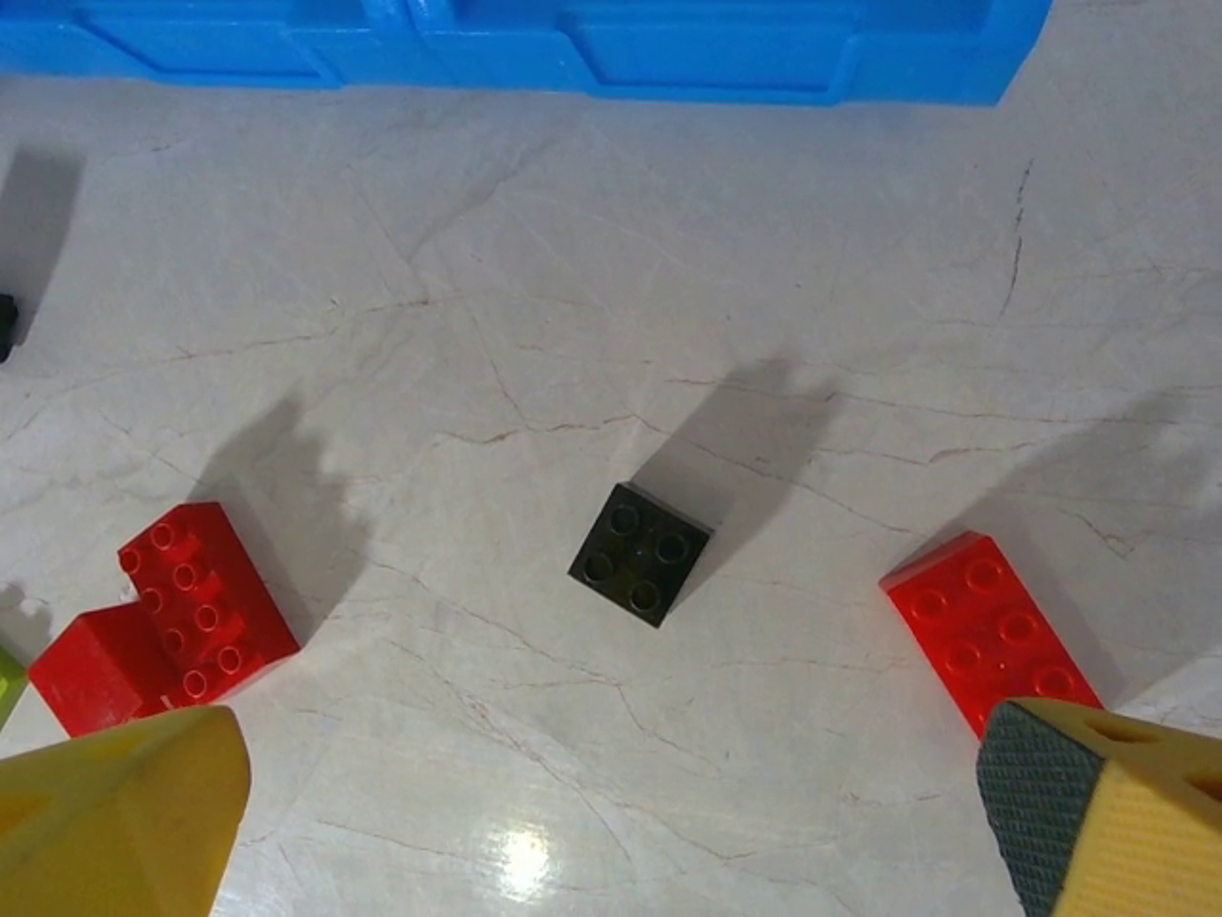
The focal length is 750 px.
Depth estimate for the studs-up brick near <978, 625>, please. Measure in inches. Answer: 7.8 inches
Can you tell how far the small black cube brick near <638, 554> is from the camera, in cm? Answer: 21.9 centimeters
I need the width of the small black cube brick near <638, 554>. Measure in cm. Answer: 3.1 centimeters
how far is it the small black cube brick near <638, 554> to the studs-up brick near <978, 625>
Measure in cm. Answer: 9.3 centimeters
